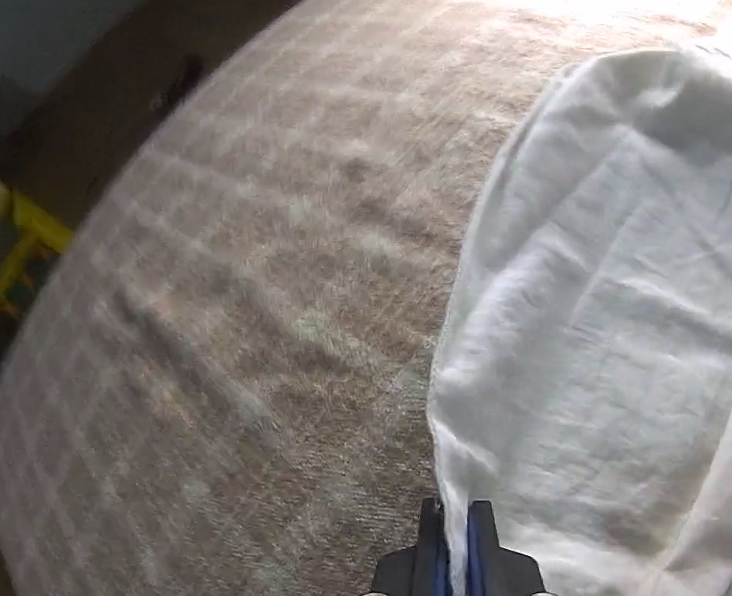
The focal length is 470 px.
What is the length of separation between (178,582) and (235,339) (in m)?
0.102

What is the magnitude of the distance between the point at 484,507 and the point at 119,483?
174 mm

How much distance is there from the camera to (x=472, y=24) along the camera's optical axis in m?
0.250

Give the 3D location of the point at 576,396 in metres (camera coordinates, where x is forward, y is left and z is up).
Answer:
(0.123, -0.060, -0.027)

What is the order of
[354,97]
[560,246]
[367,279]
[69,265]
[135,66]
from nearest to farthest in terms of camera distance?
[560,246] < [367,279] < [354,97] < [69,265] < [135,66]

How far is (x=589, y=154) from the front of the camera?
155 mm

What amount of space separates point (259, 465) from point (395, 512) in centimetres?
5.5

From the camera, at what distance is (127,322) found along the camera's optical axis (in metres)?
0.233

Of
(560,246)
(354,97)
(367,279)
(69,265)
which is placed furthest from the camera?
(69,265)

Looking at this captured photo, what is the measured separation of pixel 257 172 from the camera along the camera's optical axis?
0.242 meters

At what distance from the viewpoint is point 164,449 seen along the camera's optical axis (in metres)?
0.183

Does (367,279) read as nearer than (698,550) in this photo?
No

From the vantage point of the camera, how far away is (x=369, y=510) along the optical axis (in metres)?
0.136

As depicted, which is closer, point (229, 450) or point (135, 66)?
point (229, 450)

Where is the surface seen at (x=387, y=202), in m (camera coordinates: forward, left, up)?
(0.194, -0.008, 0.040)

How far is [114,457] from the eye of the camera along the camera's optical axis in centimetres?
19.6

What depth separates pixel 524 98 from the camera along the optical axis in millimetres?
198

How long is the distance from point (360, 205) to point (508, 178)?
0.068 metres

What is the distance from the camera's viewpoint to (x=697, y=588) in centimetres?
8.0

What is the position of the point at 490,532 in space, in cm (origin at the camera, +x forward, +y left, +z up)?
(8.9, -2.6, -5.0)

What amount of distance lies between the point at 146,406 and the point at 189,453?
40 millimetres

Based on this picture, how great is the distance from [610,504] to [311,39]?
34.0 centimetres

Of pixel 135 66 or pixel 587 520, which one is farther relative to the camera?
pixel 135 66
